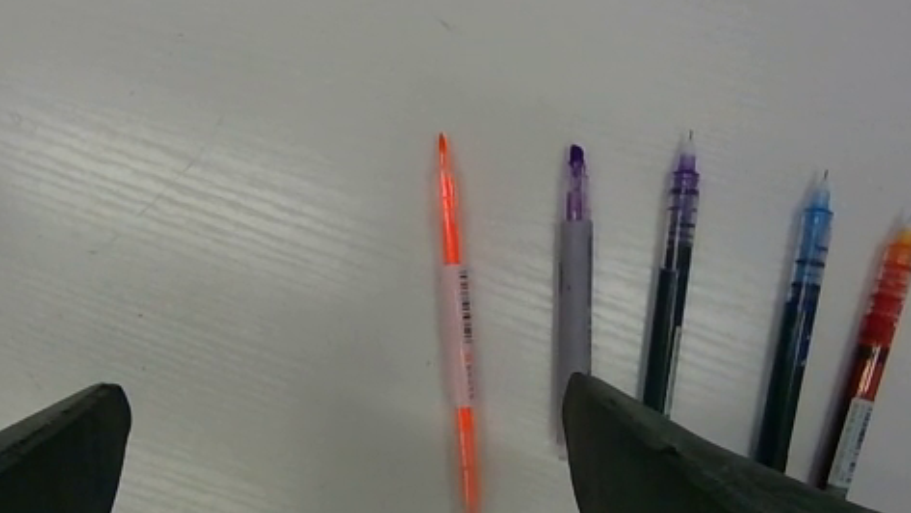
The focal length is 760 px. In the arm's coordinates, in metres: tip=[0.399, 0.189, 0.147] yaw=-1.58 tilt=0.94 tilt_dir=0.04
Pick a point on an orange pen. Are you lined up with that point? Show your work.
Orange pen: at (457, 307)
Going straight down, the gripper lands at: (379, 375)
Gap right in the picture ≈ 0.027 m
Gap up in the picture ≈ 0.023 m
Picture right, in the arm's axes = (cos(yaw), sin(yaw)) = (cos(-1.58), sin(-1.58)) = (-0.009, -1.000)
Picture up, in the arm's axes = (-sin(yaw), cos(yaw)) = (1.000, -0.009)
Move = gap right × picture right + gap up × picture up = 0.027 × (-0.009, -1.000) + 0.023 × (1.000, -0.009) = (0.023, -0.027) m
Goal = tip + move = (0.399, 0.189) + (0.023, -0.027) = (0.422, 0.162) m
Distance to move = √(0.023² + (-0.027)²) = 0.035 m
Lined up (within 0.02 m)? 0.035 ≥ 0.02, so no
